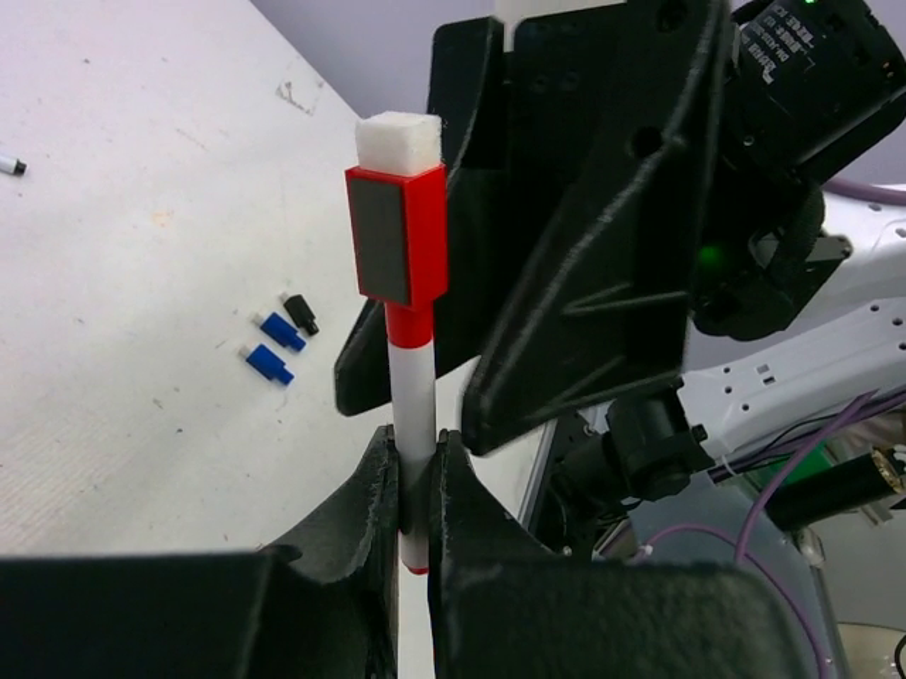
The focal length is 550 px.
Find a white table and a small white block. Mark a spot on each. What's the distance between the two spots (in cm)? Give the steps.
White table: pixel (126, 283), depth ≈ 35.1 cm
Small white block: pixel (397, 142), depth ≈ 8.7 cm
Difference across the image ≈ 20.5 cm
Depth difference = 35.1 - 8.7 = 26.4 cm
Straight-line distance = sqrt(difference across the image^2 + depth difference^2) = sqrt(20.5^2 + 26.4^2) = 33.4 cm
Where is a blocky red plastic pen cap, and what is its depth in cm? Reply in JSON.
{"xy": [401, 232], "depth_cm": 9.3}
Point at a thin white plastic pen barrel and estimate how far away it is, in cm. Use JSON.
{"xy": [412, 389], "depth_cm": 11.3}
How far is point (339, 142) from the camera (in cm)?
61.5
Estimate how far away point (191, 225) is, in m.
0.412
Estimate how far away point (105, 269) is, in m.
0.347
